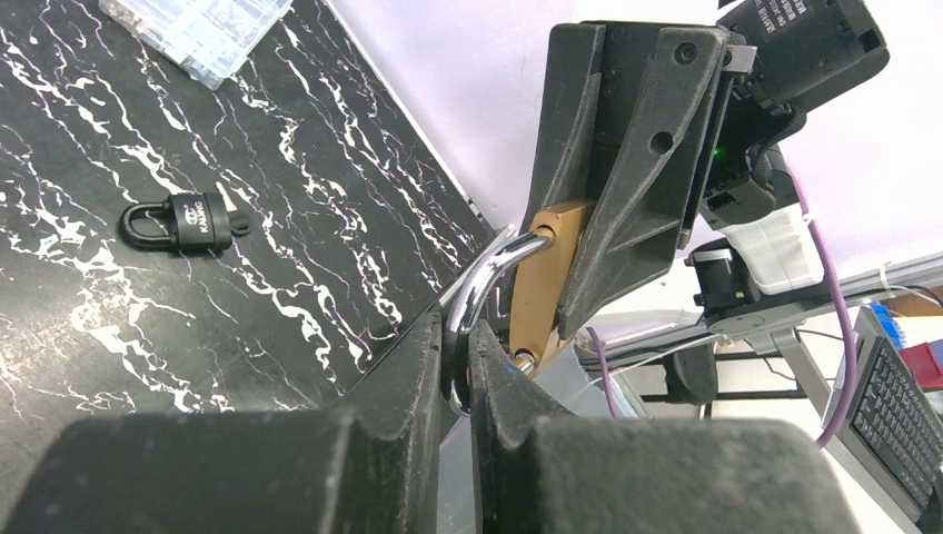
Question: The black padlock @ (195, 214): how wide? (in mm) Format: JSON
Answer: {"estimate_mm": 55}

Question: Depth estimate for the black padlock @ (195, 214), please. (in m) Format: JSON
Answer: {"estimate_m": 0.453}

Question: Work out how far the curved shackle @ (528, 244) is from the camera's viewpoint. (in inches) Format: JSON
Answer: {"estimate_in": 6.6}

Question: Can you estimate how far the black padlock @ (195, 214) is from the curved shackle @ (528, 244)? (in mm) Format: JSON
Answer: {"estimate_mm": 401}

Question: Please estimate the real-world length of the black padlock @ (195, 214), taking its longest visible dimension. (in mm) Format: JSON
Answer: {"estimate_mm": 116}

